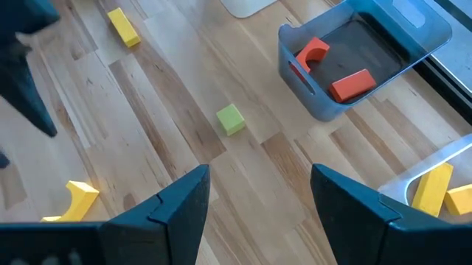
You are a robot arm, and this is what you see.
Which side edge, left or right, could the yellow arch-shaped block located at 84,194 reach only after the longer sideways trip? Right.
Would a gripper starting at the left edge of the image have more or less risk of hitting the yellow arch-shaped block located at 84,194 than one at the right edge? More.
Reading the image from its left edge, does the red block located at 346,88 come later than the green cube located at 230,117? Yes.
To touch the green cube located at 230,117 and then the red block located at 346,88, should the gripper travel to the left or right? Right.
